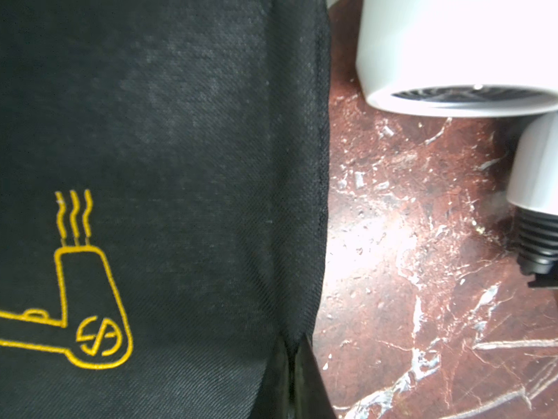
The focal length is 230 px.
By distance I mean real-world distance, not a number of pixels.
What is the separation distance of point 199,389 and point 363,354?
0.288 feet

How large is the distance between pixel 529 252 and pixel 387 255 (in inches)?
2.26

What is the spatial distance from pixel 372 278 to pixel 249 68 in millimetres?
108

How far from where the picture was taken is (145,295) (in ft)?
0.347

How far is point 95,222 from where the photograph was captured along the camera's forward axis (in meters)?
0.097

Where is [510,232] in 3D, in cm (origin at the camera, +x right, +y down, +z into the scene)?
(12.7, 1.2, 12.2)

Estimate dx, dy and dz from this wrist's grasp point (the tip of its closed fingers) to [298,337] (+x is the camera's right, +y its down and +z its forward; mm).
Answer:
(3, -4, -5)

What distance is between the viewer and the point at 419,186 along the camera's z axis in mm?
112

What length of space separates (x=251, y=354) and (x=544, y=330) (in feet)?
0.606

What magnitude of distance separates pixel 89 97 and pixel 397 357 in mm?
187

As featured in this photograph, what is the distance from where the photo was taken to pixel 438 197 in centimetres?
11.4

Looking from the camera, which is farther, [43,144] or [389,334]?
[389,334]

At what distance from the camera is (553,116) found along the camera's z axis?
85 millimetres

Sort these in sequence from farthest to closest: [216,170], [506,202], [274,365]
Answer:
[506,202] > [216,170] > [274,365]

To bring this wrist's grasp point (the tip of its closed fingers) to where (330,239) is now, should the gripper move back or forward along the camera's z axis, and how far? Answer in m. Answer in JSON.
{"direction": "forward", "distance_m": 0.019}

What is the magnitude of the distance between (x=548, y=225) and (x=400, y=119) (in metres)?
0.070

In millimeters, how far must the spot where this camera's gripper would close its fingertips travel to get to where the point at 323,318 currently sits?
35

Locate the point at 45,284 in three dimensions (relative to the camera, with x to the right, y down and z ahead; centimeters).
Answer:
(-9.6, 2.9, 10.2)

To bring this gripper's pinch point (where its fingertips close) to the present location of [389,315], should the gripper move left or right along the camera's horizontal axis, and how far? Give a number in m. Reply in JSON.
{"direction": "right", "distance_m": 0.057}

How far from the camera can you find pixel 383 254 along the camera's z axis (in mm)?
119

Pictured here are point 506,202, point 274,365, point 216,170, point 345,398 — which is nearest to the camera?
point 274,365

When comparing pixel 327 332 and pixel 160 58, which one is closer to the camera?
pixel 160 58

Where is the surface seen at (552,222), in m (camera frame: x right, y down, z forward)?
(0.110, 0.005, 0.088)

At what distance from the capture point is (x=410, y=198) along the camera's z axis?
4.45 inches

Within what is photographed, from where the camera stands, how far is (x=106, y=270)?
103 millimetres

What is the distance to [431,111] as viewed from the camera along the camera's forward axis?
0.094 meters

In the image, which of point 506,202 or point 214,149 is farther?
point 506,202
